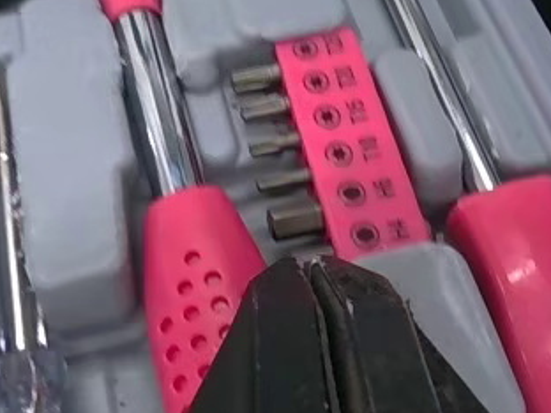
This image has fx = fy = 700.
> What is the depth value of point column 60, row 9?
5.2 inches
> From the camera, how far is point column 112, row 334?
4.3 inches
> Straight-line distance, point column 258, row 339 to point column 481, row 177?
2.7 inches
